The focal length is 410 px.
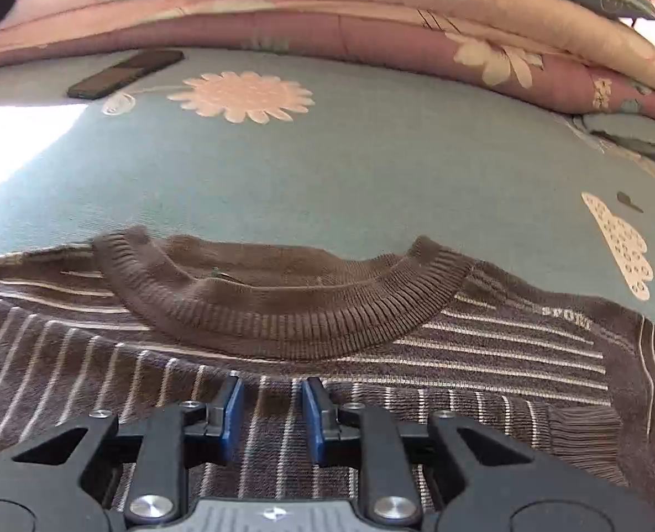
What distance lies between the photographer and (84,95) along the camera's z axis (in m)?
0.388

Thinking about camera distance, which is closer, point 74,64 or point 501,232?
point 501,232

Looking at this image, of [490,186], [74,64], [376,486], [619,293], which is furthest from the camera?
[74,64]

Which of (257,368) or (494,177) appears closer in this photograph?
(257,368)

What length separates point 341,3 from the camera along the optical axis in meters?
0.494

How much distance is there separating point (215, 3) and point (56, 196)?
412mm

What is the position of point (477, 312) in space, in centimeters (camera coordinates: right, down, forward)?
(8.0, 2.4, 20.9)

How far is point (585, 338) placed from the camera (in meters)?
0.204

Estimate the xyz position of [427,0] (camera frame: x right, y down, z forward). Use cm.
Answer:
(15.1, -37.1, 47.9)

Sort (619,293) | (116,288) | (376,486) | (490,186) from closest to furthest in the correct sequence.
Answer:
(376,486) < (116,288) < (619,293) < (490,186)

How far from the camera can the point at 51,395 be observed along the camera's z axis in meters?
0.146

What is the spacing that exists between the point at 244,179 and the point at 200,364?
15.9cm

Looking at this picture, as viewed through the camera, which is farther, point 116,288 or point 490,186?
point 490,186

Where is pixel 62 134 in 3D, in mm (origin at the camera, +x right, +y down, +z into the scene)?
(-246, -131, 318)

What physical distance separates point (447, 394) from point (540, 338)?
0.078m

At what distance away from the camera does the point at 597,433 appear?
0.156 metres

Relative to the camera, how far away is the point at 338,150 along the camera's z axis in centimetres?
33.1

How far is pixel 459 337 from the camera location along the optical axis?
0.641 ft

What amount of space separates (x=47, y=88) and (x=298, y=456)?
1.794 feet

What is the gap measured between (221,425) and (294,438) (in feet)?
0.212

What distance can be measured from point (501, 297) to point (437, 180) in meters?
0.130

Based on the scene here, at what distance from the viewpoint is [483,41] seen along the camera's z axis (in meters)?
0.518

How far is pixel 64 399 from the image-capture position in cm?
14.6
